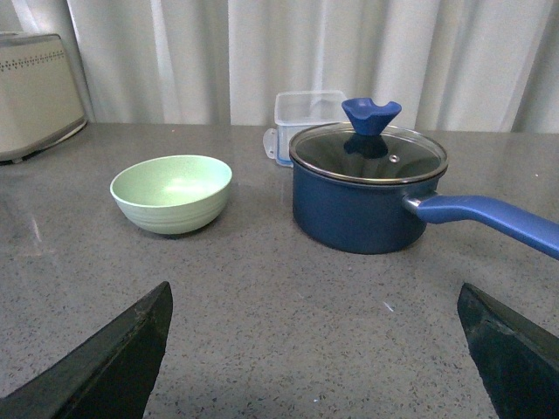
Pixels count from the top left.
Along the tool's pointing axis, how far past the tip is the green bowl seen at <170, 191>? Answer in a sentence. The green bowl seen at <170, 191> lies ahead of the gripper tips, along the gripper axis, by 323 mm.
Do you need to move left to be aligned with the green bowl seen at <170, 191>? Yes.
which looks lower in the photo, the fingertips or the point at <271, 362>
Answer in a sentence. In the photo, the point at <271, 362> appears lower than the fingertips.
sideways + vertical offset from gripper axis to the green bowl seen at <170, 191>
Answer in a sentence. It's 149 mm left and 129 mm down in the gripper's frame.
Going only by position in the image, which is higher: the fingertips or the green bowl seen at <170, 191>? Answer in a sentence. In the image, the green bowl seen at <170, 191> appears higher than the fingertips.
